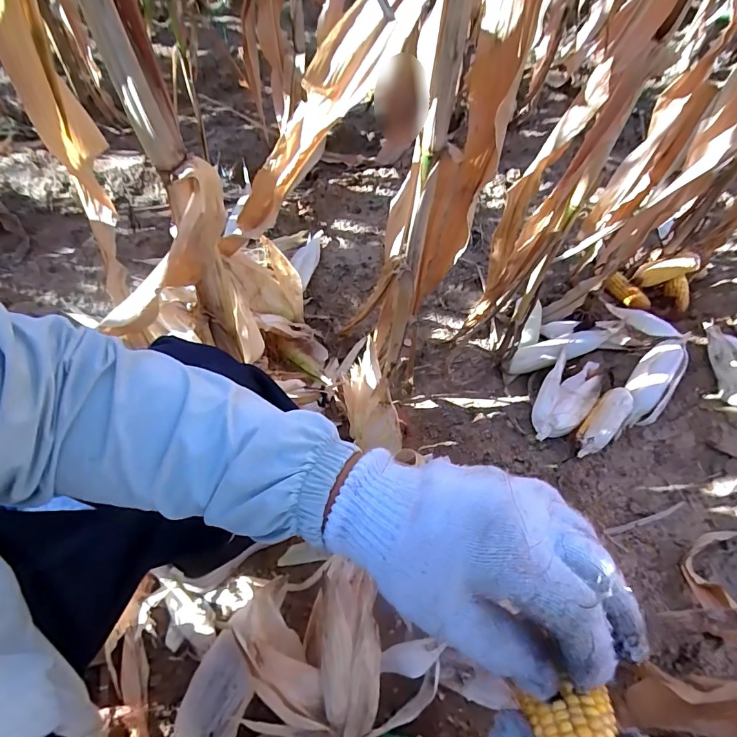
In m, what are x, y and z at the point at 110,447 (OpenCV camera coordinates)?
(-0.149, 0.046, 0.247)

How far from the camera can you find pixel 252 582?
2.145 feet

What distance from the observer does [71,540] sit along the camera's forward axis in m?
0.310

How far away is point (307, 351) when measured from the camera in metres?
0.874

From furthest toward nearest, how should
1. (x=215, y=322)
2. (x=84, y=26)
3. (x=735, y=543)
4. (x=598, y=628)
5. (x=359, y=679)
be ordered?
1. (x=735, y=543)
2. (x=359, y=679)
3. (x=215, y=322)
4. (x=84, y=26)
5. (x=598, y=628)

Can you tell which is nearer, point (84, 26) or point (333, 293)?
point (84, 26)

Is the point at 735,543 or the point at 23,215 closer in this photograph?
the point at 735,543

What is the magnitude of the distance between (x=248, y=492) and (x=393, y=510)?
0.082 meters

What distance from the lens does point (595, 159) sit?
583mm

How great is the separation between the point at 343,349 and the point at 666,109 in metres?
0.808

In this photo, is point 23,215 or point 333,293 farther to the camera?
point 23,215

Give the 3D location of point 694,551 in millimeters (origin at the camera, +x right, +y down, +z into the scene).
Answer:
(555, 312, 728)

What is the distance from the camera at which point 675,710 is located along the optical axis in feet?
1.709

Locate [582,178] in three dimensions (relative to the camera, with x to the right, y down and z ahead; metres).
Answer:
(0.305, -0.271, 0.609)

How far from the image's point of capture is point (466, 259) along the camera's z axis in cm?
103.6

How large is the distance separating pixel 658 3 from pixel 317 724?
89.3 centimetres

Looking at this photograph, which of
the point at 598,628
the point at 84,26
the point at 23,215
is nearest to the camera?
the point at 598,628

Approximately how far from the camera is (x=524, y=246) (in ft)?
2.308

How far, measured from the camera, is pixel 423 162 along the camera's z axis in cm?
47.6

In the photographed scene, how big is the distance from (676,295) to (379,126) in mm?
865

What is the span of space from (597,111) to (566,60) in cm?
167.4

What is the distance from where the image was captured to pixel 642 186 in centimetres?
91.1

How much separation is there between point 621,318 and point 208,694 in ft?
3.449
